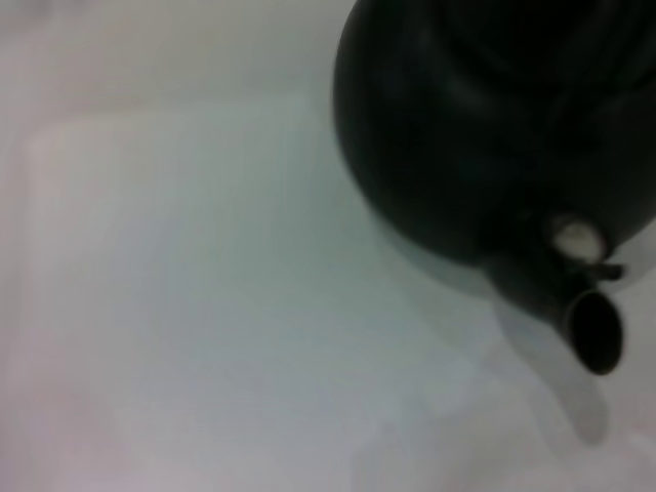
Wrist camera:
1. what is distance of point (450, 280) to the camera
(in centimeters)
About 23.4 centimeters.
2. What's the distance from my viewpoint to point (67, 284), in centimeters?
Estimated at 22.9 centimeters.
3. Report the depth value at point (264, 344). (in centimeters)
Maybe 22.2 centimeters.
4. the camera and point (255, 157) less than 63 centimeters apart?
yep
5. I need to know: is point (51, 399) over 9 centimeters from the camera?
yep
